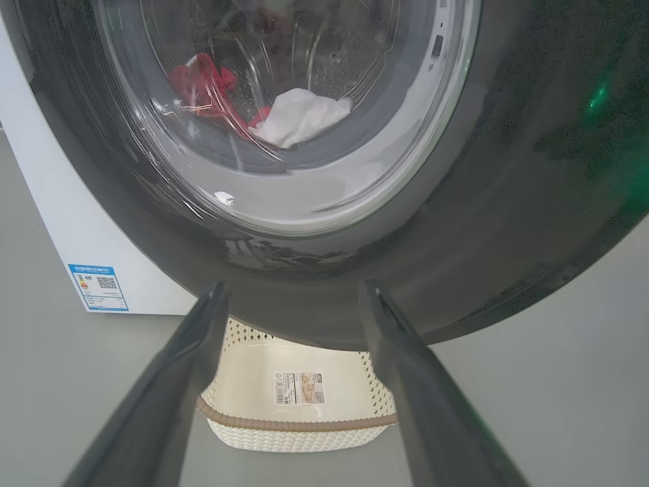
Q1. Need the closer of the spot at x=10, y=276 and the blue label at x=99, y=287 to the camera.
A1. the blue label at x=99, y=287

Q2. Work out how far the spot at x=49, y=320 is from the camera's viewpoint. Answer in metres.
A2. 0.525 metres

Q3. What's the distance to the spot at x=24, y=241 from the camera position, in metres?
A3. 0.628 metres

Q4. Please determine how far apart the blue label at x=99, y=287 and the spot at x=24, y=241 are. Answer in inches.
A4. 12.3 inches

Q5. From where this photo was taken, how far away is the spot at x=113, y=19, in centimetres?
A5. 28.0 centimetres

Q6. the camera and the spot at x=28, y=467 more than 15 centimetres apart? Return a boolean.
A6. true

